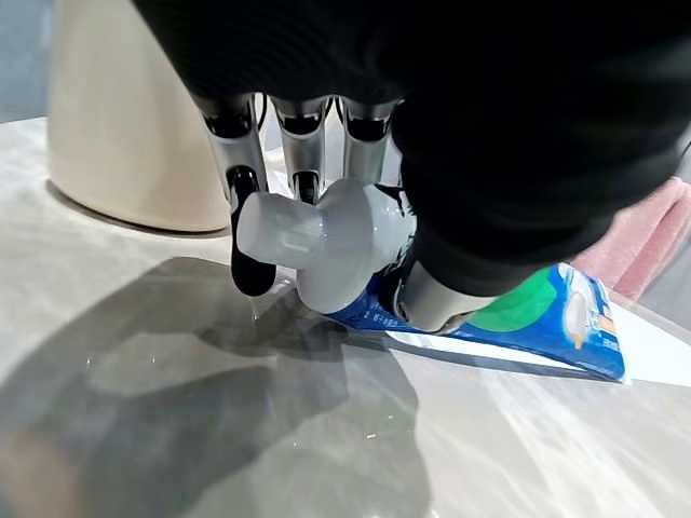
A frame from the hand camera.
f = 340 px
- pixel [90, 436] depth (millimeters): 99
- pixel [96, 440] depth (millimeters): 98
- pixel [137, 86] depth (millimeters): 176
- pixel [104, 78] depth (millimeters): 174
